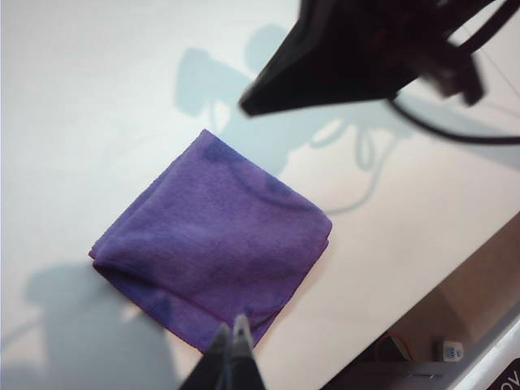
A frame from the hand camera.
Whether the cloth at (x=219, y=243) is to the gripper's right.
no

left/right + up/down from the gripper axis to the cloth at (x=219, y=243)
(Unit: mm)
Move the gripper 30 mm left and 95 mm down.

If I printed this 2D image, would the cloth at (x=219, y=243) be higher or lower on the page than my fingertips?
In the 2D image, the cloth at (x=219, y=243) appears higher than the fingertips.

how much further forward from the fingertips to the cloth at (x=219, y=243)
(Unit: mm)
Estimated 173 mm.

